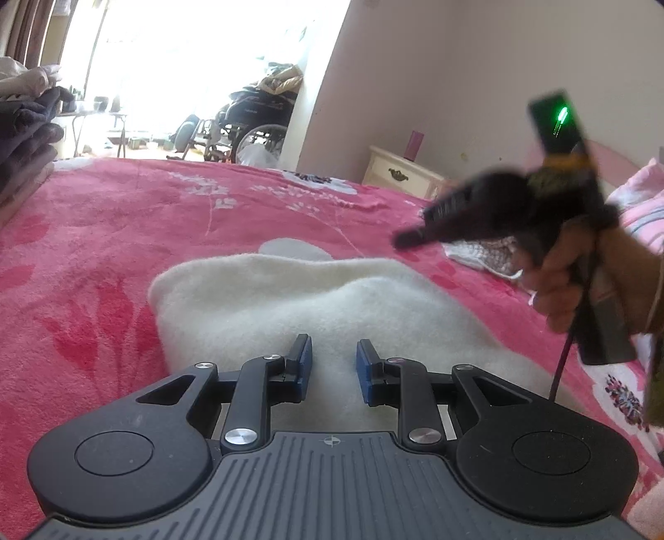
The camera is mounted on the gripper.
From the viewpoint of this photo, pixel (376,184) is 1.6 metres away.
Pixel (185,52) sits 2.1 metres from the camera.
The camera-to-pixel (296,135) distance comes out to 1.7 metres.
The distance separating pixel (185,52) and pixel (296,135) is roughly 1.8 metres.
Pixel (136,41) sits 1.8 metres from the camera.
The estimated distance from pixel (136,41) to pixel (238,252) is 3.1 metres.
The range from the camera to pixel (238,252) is 0.3 metres.
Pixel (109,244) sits 0.3 metres from the camera.
